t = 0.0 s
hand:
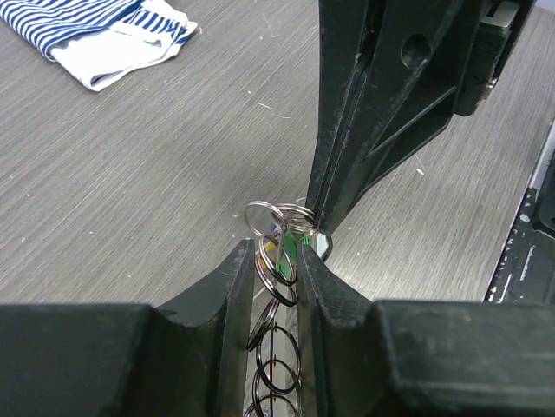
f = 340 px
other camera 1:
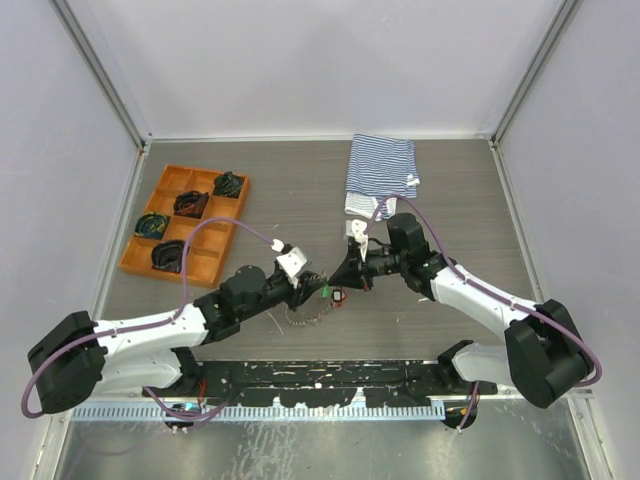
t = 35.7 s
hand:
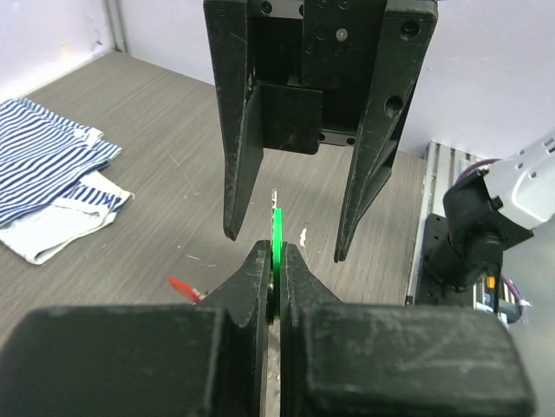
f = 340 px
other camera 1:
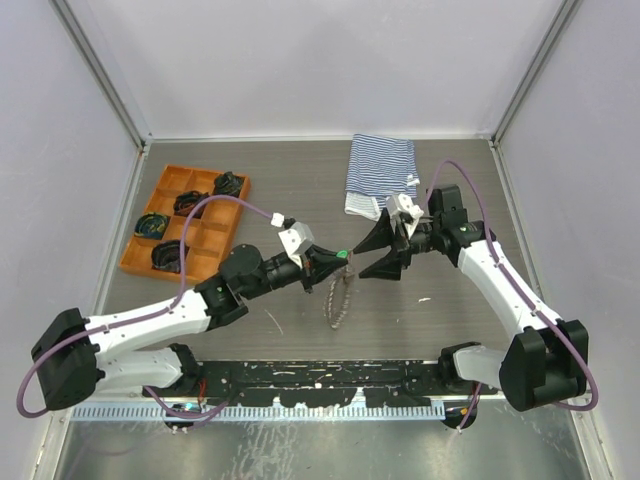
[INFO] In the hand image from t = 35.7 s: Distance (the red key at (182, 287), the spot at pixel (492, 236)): 34.3 cm.
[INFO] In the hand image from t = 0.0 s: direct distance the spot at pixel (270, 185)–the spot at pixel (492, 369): 28.8 cm.
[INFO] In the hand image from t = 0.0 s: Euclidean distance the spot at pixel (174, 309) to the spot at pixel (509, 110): 43.3 cm.
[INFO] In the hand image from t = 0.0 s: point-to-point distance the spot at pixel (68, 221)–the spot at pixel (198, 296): 25.9 cm.
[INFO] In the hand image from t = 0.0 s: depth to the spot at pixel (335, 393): 5.2 cm.
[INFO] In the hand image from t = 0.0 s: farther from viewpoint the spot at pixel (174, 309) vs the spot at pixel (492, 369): The spot at pixel (174, 309).
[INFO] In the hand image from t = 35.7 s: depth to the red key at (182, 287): 40.0 cm.
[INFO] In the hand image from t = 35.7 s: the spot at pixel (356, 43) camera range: 16.7 cm.
